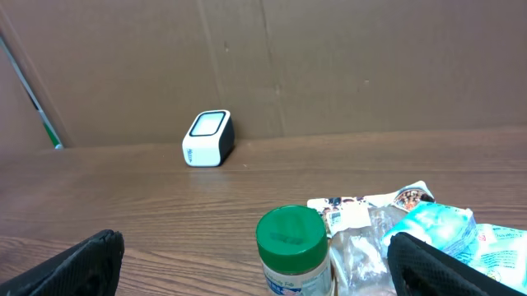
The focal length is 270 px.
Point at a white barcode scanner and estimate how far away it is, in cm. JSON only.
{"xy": [207, 145], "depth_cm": 56.2}
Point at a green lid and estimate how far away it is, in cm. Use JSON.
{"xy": [291, 238], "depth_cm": 23.4}
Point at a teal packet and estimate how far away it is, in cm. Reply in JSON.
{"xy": [440, 224], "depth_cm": 23.6}
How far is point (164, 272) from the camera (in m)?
0.34
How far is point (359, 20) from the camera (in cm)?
50.8
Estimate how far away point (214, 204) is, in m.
0.45
